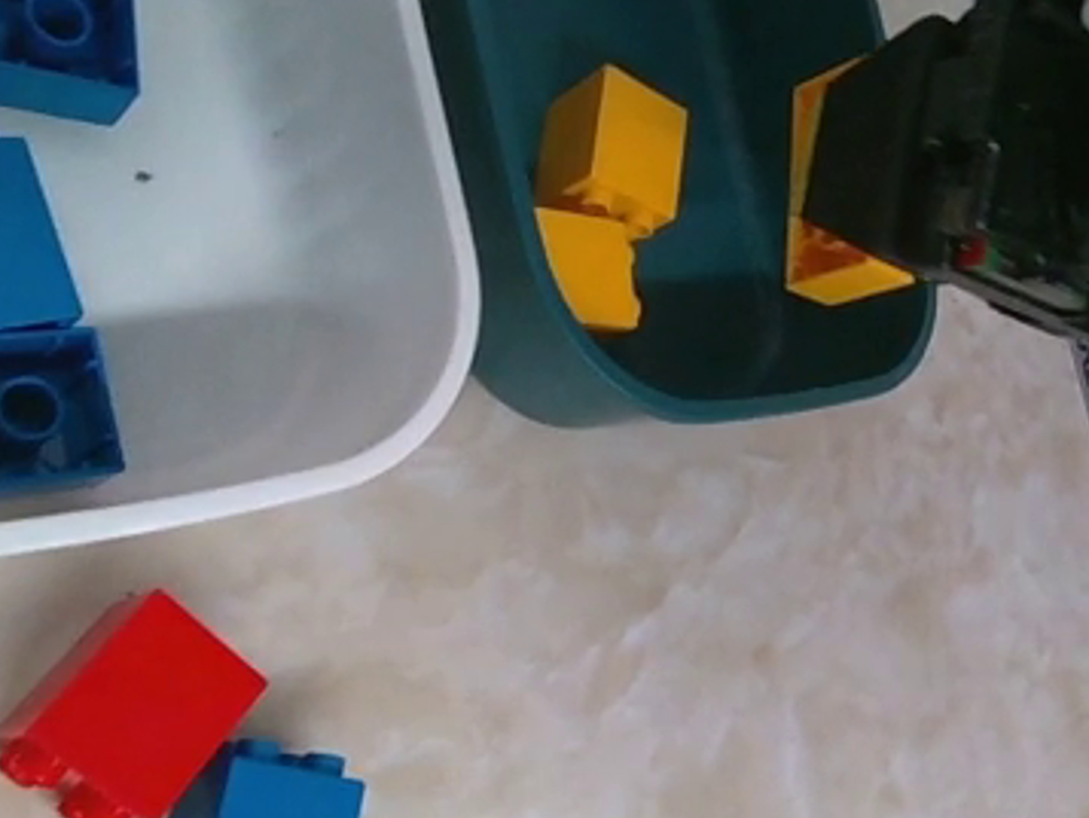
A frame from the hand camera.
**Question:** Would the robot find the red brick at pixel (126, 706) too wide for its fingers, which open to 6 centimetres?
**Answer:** no

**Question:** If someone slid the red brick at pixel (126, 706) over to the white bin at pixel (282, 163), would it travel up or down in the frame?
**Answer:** up

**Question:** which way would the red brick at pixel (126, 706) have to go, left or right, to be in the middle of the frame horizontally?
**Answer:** right

